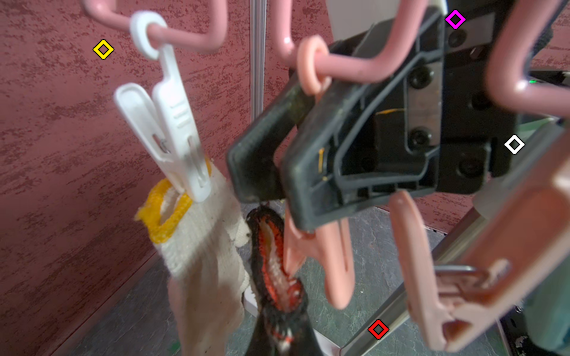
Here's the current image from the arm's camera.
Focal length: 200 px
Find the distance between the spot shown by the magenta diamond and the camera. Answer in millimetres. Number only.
78
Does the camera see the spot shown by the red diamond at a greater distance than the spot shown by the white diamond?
Yep
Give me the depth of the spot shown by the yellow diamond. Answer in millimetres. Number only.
268
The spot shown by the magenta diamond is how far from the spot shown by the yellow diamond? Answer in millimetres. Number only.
375
